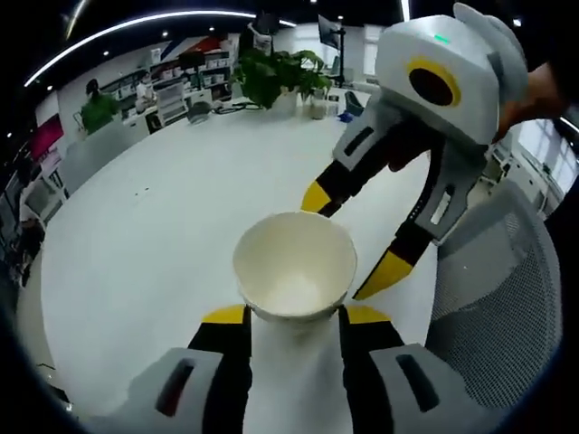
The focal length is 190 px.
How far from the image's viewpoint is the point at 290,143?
502 mm

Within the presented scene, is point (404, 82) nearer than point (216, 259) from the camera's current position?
Yes

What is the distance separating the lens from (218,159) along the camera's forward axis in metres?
0.449

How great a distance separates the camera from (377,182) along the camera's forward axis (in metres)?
0.373

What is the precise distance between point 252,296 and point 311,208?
3.40 inches

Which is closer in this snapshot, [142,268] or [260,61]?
[142,268]

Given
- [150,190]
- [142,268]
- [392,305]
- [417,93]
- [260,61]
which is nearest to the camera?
[417,93]

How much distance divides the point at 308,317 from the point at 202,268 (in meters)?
0.195

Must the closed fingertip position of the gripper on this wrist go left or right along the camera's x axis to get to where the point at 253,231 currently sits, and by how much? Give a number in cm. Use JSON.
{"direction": "left", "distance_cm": 2.5}

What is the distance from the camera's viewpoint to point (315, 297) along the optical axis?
4.39 inches

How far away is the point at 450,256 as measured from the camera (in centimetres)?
24.5

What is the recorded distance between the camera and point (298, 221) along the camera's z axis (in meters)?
0.136

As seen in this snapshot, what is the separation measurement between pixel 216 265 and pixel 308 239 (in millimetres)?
165

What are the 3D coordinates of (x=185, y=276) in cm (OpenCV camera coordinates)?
(-15.0, 8.0, 22.4)

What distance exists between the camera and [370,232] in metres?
0.278

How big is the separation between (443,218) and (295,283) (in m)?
0.113

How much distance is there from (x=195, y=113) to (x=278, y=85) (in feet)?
1.403

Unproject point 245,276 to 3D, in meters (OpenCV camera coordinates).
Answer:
(-0.030, 0.035, 0.110)

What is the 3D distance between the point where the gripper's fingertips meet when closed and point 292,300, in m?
0.015

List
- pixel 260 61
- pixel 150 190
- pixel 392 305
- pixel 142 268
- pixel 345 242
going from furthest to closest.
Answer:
pixel 260 61
pixel 150 190
pixel 142 268
pixel 392 305
pixel 345 242

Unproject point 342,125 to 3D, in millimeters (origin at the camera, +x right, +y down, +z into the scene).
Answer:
(174, -343, 634)

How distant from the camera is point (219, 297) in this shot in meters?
0.207

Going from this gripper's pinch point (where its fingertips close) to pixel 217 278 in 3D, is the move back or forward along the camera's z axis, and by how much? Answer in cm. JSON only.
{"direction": "forward", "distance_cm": 10.0}

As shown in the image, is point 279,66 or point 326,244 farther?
point 279,66

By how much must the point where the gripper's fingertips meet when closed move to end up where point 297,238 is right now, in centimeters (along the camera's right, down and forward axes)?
(0.4, -3.6, 0.9)

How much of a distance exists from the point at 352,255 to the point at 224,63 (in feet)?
18.757

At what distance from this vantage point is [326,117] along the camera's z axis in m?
0.702
